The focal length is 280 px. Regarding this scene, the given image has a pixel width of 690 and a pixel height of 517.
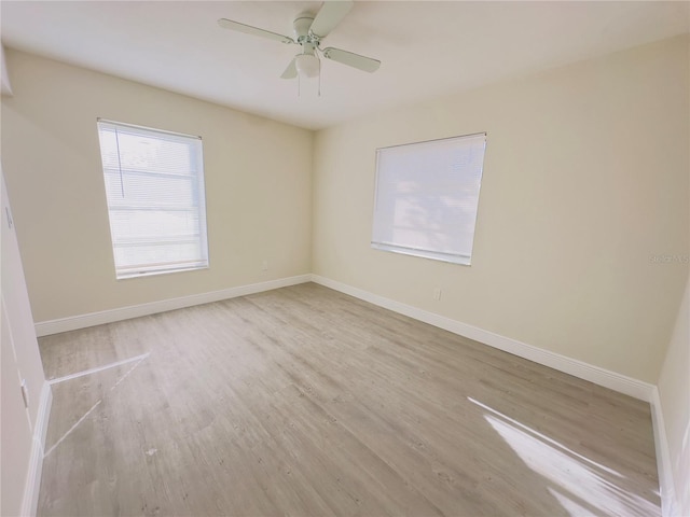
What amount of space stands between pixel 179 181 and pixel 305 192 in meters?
1.81

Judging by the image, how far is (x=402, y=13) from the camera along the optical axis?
65.4 inches

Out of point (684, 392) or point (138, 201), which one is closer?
point (684, 392)

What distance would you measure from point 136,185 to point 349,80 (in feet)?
8.16

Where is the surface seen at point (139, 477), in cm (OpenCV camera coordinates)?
(-100, 106, 135)

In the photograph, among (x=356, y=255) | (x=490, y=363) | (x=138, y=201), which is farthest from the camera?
(x=356, y=255)

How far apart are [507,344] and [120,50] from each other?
164 inches

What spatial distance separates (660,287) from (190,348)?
12.1 feet

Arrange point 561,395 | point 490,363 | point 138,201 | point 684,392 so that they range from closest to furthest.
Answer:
1. point 684,392
2. point 561,395
3. point 490,363
4. point 138,201

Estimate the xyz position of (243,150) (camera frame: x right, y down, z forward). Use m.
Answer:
(-1.35, -1.44, 3.70)

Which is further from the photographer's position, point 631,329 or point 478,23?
point 631,329

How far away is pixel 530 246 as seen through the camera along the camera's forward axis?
246cm

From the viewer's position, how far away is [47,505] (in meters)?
1.21

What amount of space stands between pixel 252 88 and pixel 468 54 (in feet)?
6.61

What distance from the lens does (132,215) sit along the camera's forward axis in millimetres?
3025

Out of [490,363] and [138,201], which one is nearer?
[490,363]

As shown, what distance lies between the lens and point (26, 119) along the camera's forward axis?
2375 mm

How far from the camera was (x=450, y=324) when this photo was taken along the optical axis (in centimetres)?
307

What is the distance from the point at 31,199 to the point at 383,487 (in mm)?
3553

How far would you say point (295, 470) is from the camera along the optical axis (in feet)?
4.66

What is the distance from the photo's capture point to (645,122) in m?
1.90

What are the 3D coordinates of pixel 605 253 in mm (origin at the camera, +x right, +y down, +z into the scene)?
(1972, -37, 2113)

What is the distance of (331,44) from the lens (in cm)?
204
